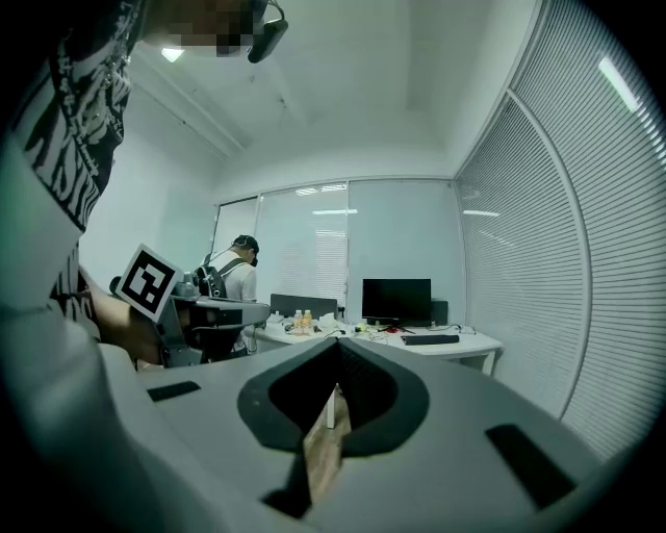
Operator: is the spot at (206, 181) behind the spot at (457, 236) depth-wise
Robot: yes
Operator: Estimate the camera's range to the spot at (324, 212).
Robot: 1.6 metres
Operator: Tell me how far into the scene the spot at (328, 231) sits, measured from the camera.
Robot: 1.6 metres
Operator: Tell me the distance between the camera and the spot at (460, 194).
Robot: 1.1 metres
